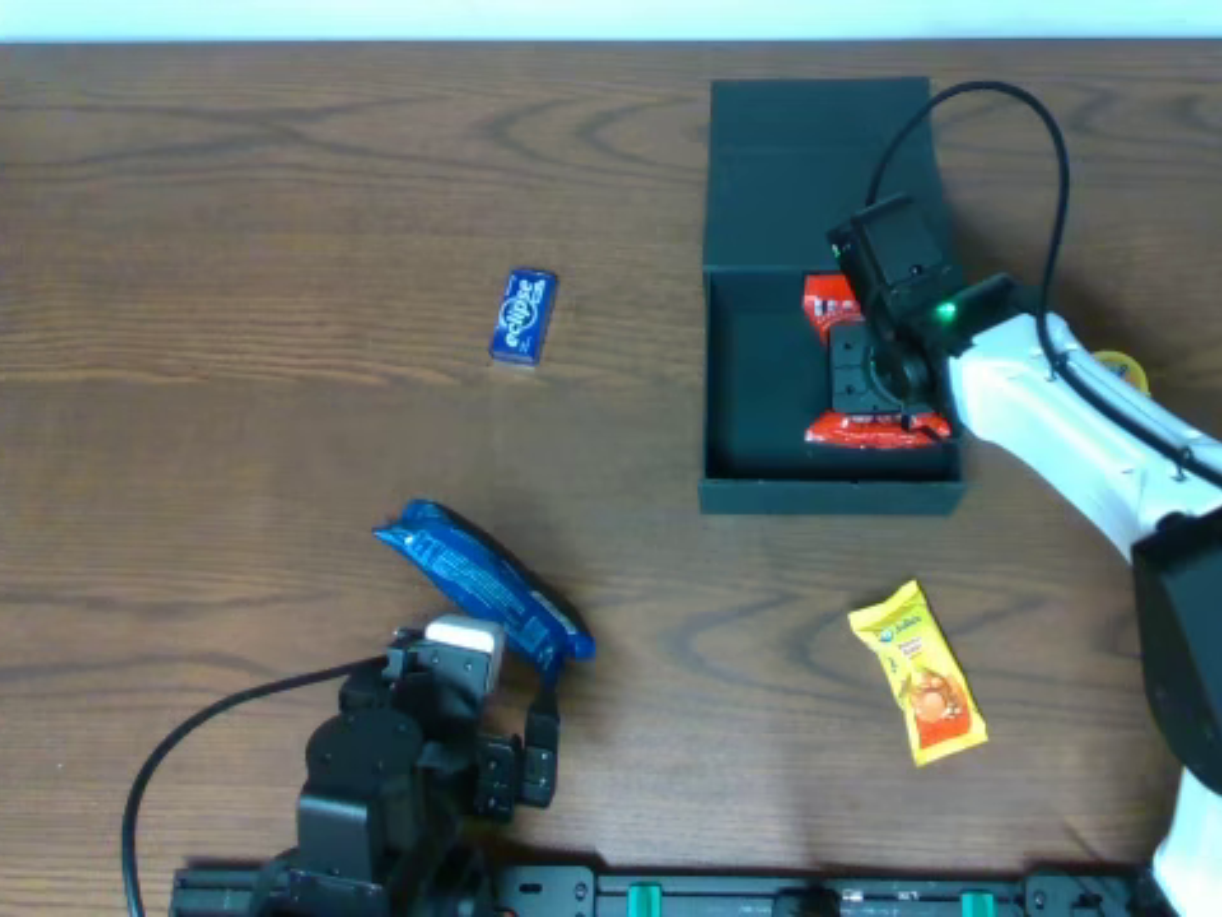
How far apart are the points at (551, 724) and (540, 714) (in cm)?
1.0
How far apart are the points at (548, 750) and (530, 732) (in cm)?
1.6
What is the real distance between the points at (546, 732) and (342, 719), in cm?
14.6
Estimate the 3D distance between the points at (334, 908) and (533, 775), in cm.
15.9
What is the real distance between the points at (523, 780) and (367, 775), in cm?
17.1
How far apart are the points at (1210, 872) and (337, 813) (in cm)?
44.5
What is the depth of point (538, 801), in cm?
73.8
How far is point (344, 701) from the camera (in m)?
0.725
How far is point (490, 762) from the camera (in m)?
0.699
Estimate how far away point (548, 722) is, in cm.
71.2
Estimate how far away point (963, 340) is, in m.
0.619
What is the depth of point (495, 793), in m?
0.712
